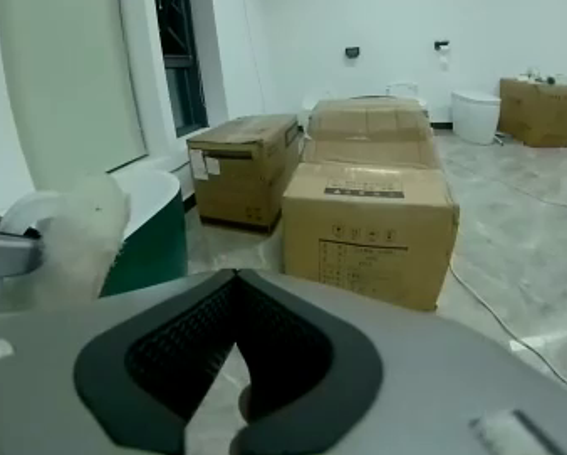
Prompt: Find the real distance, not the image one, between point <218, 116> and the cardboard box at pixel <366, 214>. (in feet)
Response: 5.6 ft

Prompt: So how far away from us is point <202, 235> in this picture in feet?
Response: 4.6 ft

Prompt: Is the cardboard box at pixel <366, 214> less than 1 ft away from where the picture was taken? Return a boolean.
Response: false

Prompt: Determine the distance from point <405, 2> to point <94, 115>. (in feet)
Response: 10.8 ft

